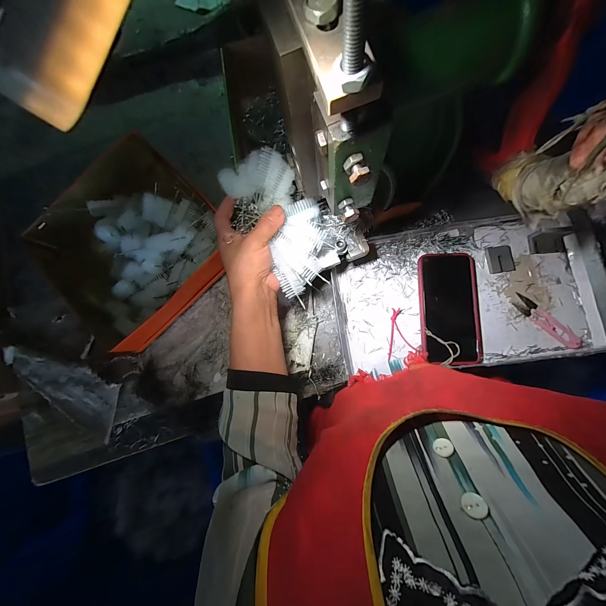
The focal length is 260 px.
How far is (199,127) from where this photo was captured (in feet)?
1.547

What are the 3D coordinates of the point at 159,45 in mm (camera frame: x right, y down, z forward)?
(-260, -468, 472)

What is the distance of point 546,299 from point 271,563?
46.1 cm

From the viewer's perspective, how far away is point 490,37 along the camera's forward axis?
180mm

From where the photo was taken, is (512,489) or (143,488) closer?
(512,489)

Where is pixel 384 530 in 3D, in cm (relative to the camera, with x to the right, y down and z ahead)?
(4.8, 13.3, 15.2)

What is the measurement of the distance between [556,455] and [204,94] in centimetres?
67.2

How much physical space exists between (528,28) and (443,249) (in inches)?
10.06

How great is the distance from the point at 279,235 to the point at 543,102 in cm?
26.3

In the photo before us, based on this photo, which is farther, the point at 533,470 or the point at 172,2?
the point at 172,2

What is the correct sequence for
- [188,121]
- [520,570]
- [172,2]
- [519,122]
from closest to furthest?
[520,570] < [519,122] < [188,121] < [172,2]

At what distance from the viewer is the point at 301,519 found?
0.574 feet

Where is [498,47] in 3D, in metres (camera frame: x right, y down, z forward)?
(0.137, -0.180, 0.182)

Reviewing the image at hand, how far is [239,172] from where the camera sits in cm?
33.3

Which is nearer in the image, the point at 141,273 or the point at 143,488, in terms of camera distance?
the point at 141,273

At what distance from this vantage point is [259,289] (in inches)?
11.25

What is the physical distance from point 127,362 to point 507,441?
50.5 cm

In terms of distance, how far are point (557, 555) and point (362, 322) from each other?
29.2 centimetres

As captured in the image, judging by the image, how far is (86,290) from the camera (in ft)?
1.423

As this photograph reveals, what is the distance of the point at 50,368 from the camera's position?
44.2cm

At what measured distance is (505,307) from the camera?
0.381 metres

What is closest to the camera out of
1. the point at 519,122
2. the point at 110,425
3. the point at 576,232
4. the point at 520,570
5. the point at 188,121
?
the point at 520,570

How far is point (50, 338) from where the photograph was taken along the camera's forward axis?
1.491 ft
